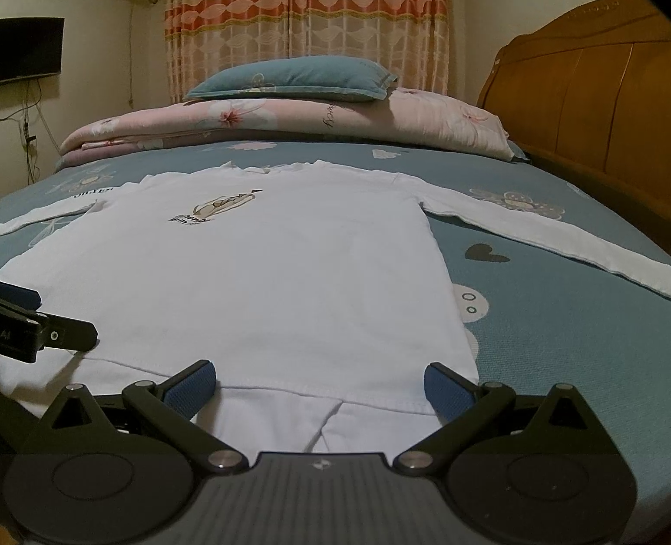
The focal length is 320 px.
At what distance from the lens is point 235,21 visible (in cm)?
195.7

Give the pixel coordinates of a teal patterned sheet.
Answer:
(563, 340)

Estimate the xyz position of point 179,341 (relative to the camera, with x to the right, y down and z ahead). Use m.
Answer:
(-0.087, 0.038, 0.163)

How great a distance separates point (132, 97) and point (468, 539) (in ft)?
10.253

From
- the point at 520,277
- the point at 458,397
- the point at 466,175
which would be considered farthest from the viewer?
the point at 466,175

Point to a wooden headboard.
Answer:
(593, 101)

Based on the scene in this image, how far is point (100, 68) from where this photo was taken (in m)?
1.611

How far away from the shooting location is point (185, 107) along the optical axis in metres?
0.963

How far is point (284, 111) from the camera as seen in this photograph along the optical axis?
0.910 metres

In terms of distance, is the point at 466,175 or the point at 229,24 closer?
the point at 466,175

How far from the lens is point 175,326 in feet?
0.571

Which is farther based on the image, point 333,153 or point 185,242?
point 333,153

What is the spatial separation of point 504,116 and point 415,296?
1334mm

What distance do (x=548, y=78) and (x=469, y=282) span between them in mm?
1087

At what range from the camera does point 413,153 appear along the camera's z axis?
30.92 inches

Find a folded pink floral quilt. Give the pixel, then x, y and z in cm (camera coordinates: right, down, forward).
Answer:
(289, 118), at (-13.9, -47.7, 91.5)

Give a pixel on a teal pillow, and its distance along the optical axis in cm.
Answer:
(289, 79), 89.7 cm

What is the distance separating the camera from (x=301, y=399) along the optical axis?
13.6 centimetres

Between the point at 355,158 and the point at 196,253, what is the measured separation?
0.484 metres

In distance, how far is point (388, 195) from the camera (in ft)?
1.199

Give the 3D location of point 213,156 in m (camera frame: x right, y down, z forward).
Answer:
(-0.295, -0.288, 0.723)
